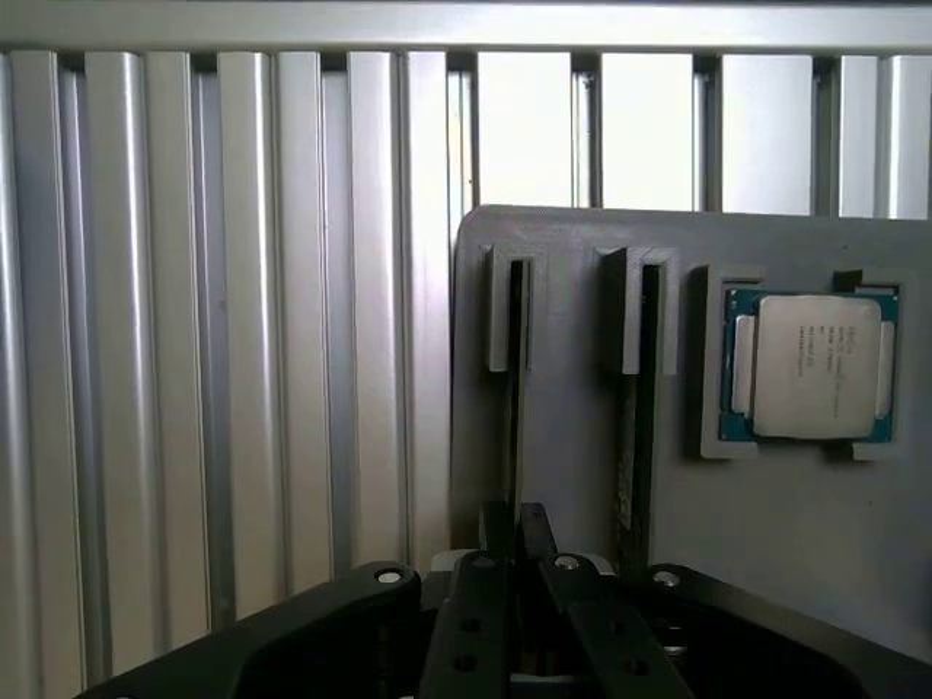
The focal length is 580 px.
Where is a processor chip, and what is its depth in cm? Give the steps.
Position in the image: (807, 356)
Edge pixels: (806, 438), (811, 294)
Apparent size = sqrt((811 - 806)**2 + (438 - 294)**2) = 144 px
Actual size ~ 4.2 cm
Distance from the camera = focal length * actual size / apparent size = 580 * 4.2 / 144 = 16.9 cm
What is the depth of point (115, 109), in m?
0.179
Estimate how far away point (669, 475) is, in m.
0.178
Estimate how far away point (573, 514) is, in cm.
17.8
